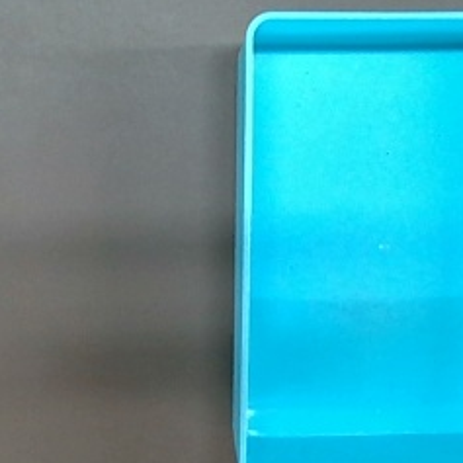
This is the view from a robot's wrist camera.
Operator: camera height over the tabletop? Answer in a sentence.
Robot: The camera is 55.5 centimeters above the tabletop.
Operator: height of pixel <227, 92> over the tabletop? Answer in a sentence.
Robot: Pixel <227, 92> is 0.0 centimeters above the tabletop.
